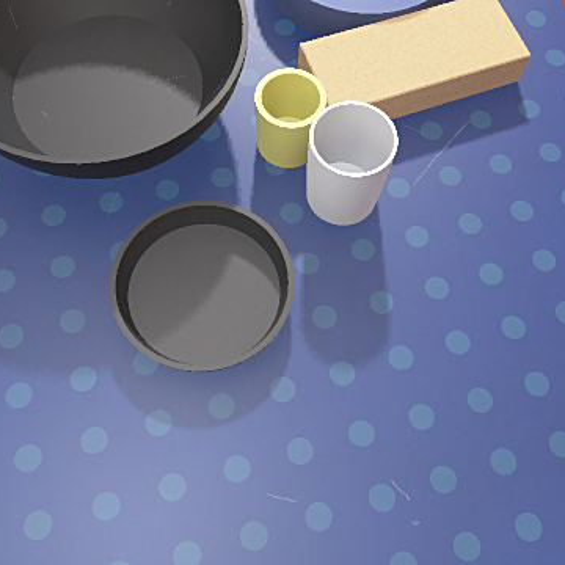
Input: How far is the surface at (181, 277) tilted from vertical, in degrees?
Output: 90
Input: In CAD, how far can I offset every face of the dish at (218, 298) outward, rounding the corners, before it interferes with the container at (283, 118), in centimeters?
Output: 3.8
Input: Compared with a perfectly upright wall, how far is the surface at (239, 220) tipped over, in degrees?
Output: 18
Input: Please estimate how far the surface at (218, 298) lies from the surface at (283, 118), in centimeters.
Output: 11.3
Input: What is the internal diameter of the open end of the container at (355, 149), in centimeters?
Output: 3.8
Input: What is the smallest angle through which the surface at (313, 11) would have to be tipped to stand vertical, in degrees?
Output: 4
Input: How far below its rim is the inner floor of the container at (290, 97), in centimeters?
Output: 3.7
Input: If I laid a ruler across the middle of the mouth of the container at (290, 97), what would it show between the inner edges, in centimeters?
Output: 3.0
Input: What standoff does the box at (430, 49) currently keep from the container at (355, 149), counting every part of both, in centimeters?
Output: 1.5
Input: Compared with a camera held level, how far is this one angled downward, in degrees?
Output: 68
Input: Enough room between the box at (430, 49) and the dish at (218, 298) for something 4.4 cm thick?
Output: yes
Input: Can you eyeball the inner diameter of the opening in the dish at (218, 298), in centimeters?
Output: 8.3
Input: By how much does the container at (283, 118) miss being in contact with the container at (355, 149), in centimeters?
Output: 0.5
